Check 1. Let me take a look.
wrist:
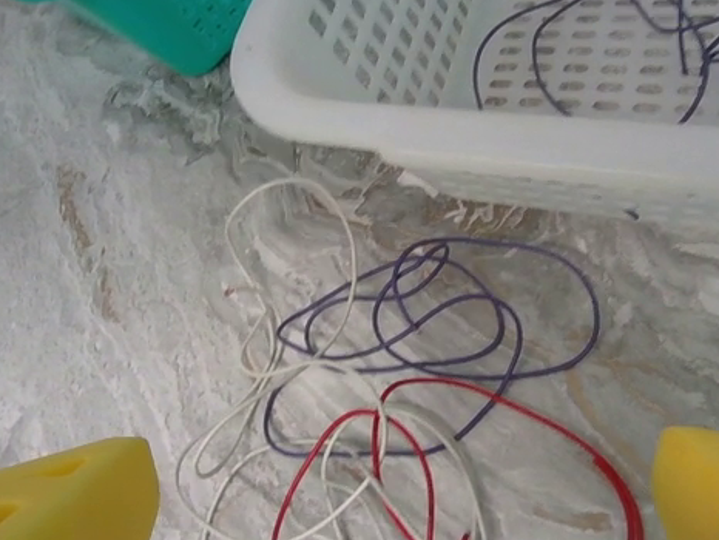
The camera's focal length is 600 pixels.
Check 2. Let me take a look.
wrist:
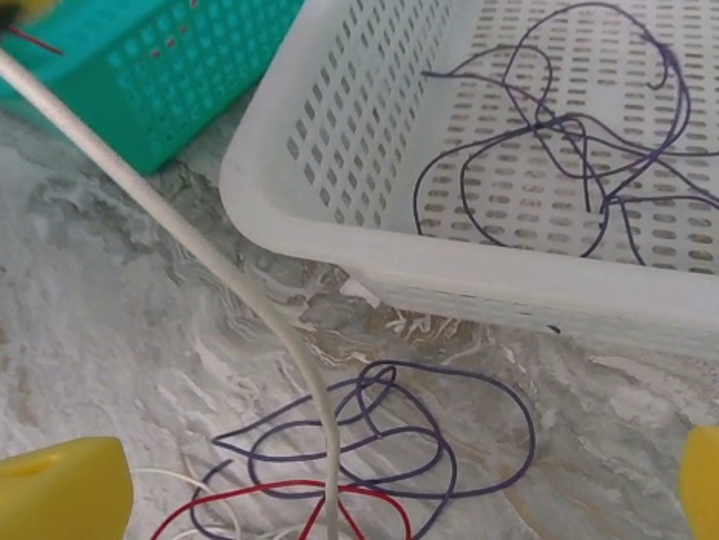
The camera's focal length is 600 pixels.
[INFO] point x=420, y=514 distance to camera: 23.6 cm.
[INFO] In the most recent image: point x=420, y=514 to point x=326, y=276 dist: 12.0 cm.
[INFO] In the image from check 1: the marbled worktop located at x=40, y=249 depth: 34.1 cm.
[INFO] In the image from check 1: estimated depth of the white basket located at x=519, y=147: 13.4 cm.
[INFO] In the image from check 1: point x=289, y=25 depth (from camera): 18.7 cm.
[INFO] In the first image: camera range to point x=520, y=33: 27.1 cm.
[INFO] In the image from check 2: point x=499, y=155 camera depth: 31.7 cm.
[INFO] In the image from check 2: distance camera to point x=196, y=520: 25.1 cm.
